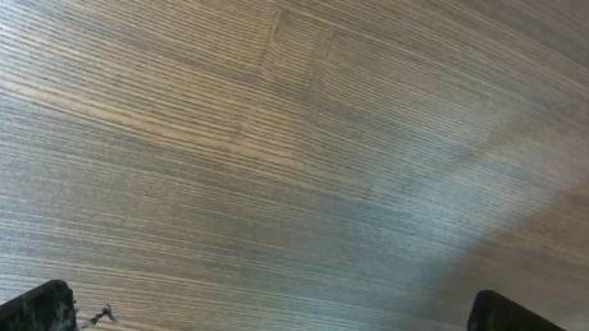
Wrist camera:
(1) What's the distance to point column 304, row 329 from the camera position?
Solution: It's roughly 0.310 m from the lens.
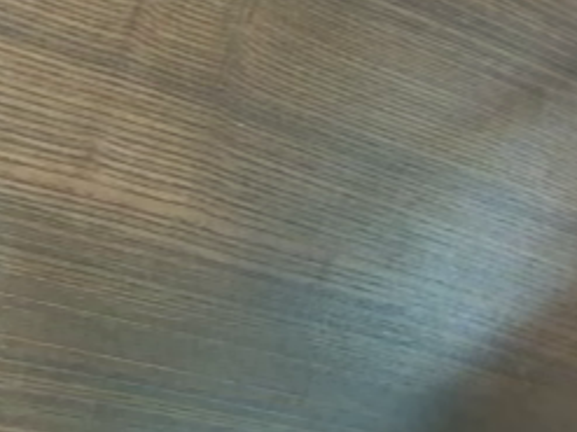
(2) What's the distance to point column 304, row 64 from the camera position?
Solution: It's roughly 0.279 m from the lens.
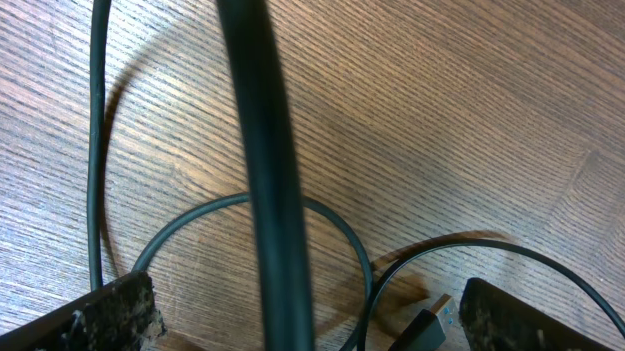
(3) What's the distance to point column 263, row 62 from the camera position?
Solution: It's roughly 0.124 m from the lens.
